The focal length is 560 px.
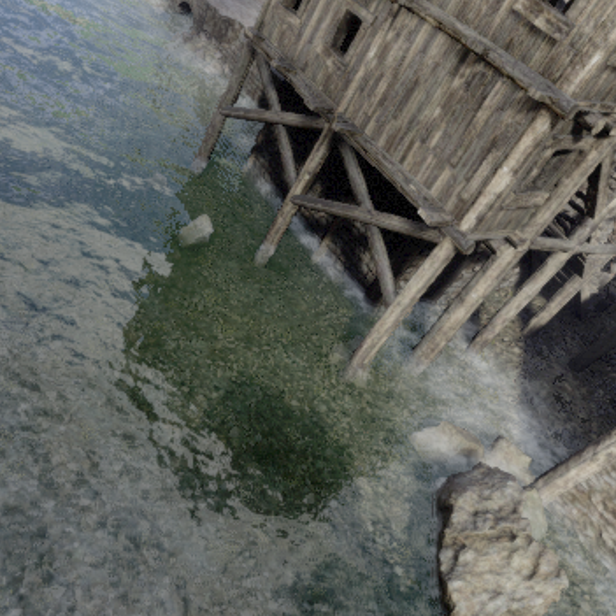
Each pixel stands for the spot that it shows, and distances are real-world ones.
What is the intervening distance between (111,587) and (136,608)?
50cm

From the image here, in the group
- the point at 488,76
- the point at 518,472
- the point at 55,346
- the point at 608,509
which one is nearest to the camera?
the point at 55,346

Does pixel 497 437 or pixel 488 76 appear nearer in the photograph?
pixel 488 76

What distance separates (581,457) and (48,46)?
76.5ft

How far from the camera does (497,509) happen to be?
36.1 feet

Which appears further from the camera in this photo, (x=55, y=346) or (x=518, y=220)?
(x=518, y=220)

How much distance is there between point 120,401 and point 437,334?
329 inches

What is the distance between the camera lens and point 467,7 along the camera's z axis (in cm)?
1226

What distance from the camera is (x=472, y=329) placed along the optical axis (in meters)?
18.3

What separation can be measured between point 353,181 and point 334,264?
12.5ft

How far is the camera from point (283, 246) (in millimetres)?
18189

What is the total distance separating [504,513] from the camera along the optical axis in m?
10.9

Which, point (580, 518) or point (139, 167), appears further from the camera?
point (139, 167)

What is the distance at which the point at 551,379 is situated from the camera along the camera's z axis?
17.4m

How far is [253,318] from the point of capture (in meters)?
14.7

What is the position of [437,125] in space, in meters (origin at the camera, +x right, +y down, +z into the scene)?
(2.60, -3.77, 12.71)

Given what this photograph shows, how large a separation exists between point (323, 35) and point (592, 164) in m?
7.09

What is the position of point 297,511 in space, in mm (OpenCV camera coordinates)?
(-244, 3998, 10771)

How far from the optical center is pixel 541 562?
9980mm

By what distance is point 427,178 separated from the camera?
12939mm

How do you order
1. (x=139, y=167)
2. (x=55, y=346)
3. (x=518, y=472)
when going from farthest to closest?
1. (x=139, y=167)
2. (x=518, y=472)
3. (x=55, y=346)

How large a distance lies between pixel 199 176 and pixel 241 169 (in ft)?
7.14

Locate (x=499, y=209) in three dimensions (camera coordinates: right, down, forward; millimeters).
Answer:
(3811, -1954, 12516)
